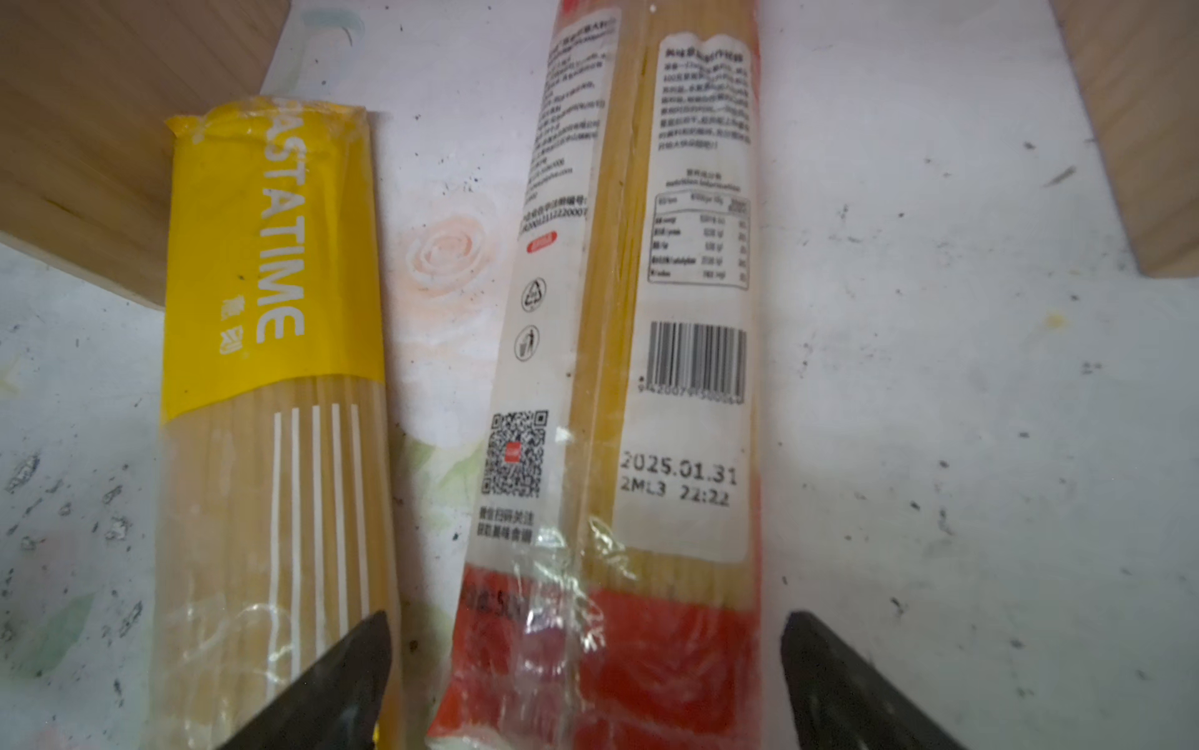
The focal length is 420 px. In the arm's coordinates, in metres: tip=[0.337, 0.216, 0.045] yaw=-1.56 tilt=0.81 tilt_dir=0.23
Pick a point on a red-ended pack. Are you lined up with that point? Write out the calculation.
Red-ended pack: pixel (622, 390)
Going straight down, the gripper lands at: (589, 632)
Error right in the image ≈ 0.011 m
Error up in the image ≈ 0.055 m
Image right, in the arm's axes = (cos(yaw), sin(yaw)) = (cos(-1.56), sin(-1.56)) = (0.011, -1.000)
Image up, in the arm's axes = (-sin(yaw), cos(yaw)) = (1.000, 0.011)
Move = error right × image right + error up × image up = 0.011 × (0.011, -1.000) + 0.055 × (1.000, 0.011) = (0.055, -0.010) m
Goal = tip + move = (0.337, 0.216) + (0.055, -0.010) = (0.392, 0.206) m
Length of the move = √(0.055² + (-0.010)²) = 0.056 m
Lined up (within 0.02 m)? 0.056 ≥ 0.02, so no
